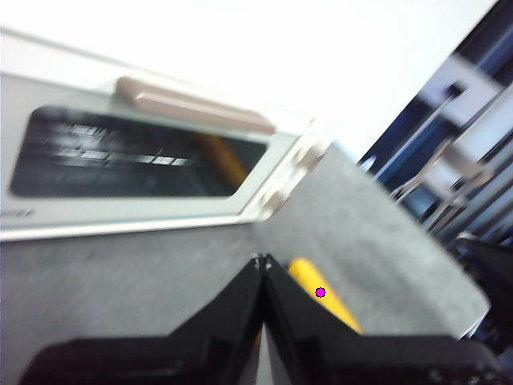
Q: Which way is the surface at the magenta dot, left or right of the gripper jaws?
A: Right.
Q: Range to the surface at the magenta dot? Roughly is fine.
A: 45 centimetres.
